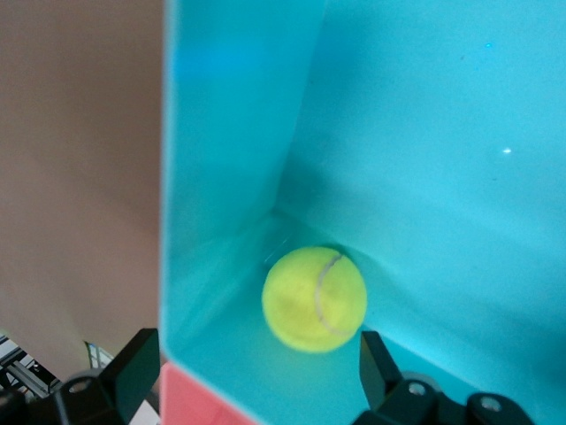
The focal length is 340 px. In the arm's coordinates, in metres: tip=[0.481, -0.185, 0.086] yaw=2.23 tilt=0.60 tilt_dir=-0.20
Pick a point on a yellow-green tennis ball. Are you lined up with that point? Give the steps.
Yellow-green tennis ball: at (315, 296)
Spot straight below the gripper: (300, 284)
Gap right in the picture ≈ 0.009 m
Gap up in the picture ≈ -0.005 m
Picture right, in the arm's axes = (cos(yaw), sin(yaw)) = (cos(2.23), sin(2.23)) = (-0.612, 0.790)
Picture up, in the arm's axes = (-sin(yaw), cos(yaw)) = (-0.790, -0.612)
Move = gap right × picture right + gap up × picture up = 0.009 × (-0.612, 0.790) + (-0.005) × (-0.790, -0.612) = (-0.002, 0.010) m
Target = tip + move = (0.481, -0.185) + (-0.002, 0.010) = (0.479, -0.175) m
Distance to move = √((-0.002)² + 0.010²) = 0.010 m
Lined up (within 0.02 m)? 0.010 < 0.02, so yes
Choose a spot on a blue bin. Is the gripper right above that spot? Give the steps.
Blue bin: at (392, 132)
Spot straight below the gripper: (300, 284)
Gap right in the picture ≈ 0.032 m
Gap up in the picture ≈ 0.083 m
Picture right, in the arm's axes = (cos(yaw), sin(yaw)) = (cos(2.23), sin(2.23)) = (-0.612, 0.790)
Picture up, in the arm's axes = (-sin(yaw), cos(yaw)) = (-0.790, -0.612)
Move = gap right × picture right + gap up × picture up = 0.032 × (-0.612, 0.790) + 0.083 × (-0.790, -0.612) = (-0.085, -0.026) m
Target = tip + move = (0.481, -0.185) + (-0.085, -0.026) = (0.396, -0.211) m
Distance to move = √((-0.085)² + (-0.026)²) = 0.089 m
Lined up (within 0.02 m)? 0.089 ≥ 0.02, so no
